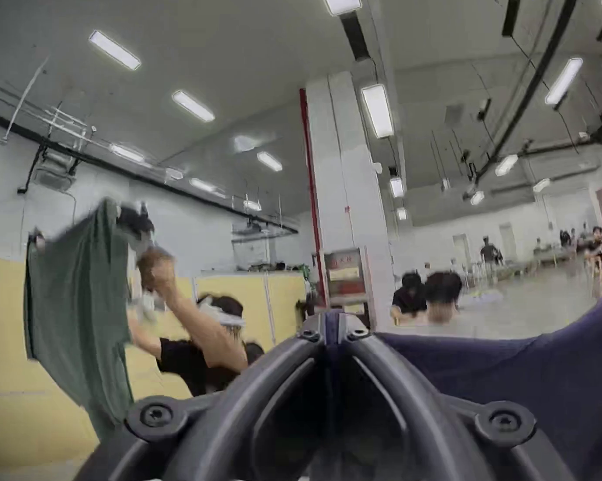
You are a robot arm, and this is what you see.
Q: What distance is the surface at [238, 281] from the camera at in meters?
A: Roughly 2.3 meters.
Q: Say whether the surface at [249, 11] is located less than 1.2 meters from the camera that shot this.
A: No.
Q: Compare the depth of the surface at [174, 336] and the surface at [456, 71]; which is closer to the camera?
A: The surface at [174, 336].
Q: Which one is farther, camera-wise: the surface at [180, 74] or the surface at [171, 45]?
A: The surface at [180, 74].
